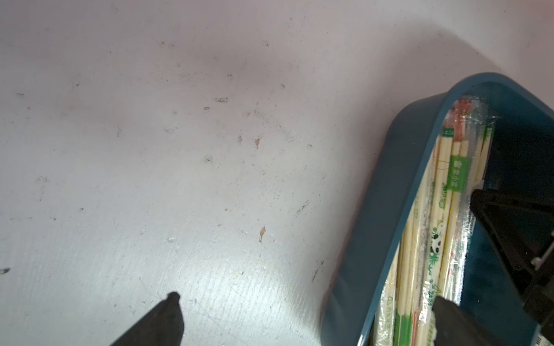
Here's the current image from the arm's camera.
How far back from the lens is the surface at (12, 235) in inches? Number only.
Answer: 6.5
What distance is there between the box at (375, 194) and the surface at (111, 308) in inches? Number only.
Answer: 7.5
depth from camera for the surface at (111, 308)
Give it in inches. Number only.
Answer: 7.2
